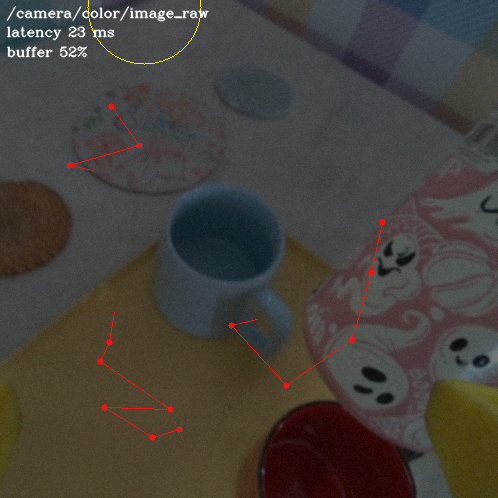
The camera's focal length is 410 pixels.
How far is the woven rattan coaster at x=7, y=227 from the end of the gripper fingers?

33.9 cm.

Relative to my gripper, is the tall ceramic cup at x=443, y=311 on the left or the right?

Right.

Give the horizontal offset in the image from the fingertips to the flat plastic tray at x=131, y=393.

Left 6.7 cm.

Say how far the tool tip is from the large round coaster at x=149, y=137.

41.6 cm.

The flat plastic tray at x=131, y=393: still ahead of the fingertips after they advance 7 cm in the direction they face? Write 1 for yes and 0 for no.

1

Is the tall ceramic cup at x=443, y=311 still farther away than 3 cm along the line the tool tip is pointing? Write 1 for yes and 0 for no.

1

